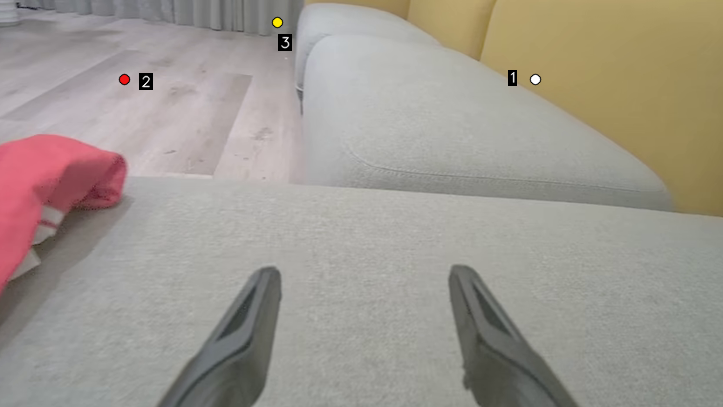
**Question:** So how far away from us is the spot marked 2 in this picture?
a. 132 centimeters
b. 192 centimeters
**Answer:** b

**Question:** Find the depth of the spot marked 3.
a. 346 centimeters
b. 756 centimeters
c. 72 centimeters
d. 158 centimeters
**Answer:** a

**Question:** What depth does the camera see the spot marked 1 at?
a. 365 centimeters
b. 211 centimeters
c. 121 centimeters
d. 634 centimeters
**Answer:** c

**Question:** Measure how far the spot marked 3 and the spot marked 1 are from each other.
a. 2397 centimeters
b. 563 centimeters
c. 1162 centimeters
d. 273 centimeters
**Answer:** d

